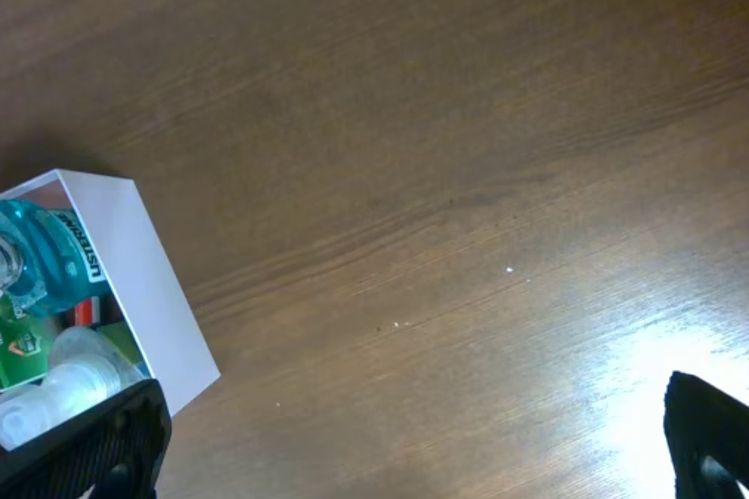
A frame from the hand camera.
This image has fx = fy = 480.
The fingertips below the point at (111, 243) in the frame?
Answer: Yes.
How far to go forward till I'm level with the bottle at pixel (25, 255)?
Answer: About 18.0 cm.
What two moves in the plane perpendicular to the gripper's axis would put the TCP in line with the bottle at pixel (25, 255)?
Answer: It's 22.4 cm left and 6.0 cm down in the gripper's frame.
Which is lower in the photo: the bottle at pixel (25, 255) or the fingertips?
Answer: The fingertips are lower in the photo.
